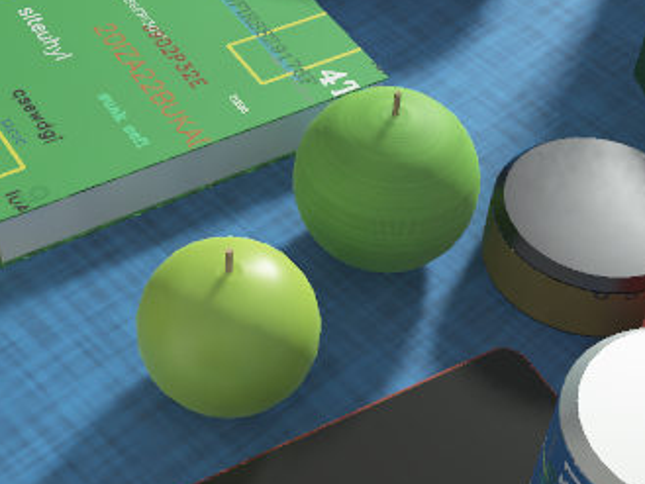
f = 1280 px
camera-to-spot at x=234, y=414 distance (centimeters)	44.1
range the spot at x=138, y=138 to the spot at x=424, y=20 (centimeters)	17.6
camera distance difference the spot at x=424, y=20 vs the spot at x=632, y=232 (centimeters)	13.9
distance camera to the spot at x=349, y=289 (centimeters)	50.9
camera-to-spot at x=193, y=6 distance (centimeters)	58.5
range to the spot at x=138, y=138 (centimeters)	52.5
